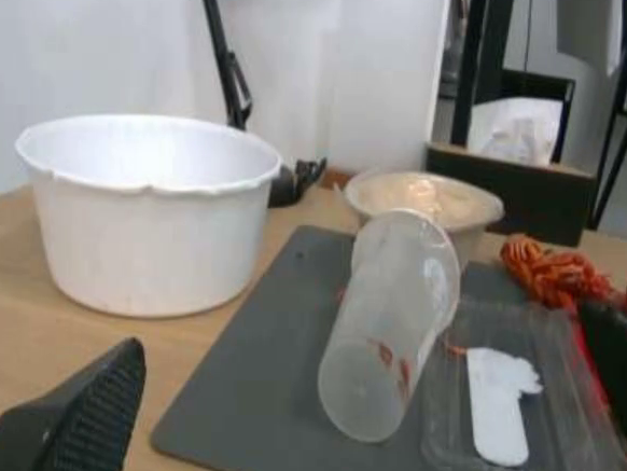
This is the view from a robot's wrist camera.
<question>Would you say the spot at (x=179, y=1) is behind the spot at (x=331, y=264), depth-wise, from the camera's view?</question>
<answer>Yes</answer>
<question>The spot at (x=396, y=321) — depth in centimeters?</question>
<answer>33.0 cm</answer>
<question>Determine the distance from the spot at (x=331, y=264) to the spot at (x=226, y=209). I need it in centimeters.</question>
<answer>18.3 cm</answer>
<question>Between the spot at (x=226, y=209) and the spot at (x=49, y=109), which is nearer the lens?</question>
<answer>The spot at (x=226, y=209)</answer>
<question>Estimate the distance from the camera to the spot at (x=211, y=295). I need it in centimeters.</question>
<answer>45.3 cm</answer>
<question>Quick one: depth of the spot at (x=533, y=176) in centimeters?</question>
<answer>72.6 cm</answer>
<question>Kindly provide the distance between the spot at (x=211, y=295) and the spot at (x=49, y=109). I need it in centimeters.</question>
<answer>71.2 cm</answer>
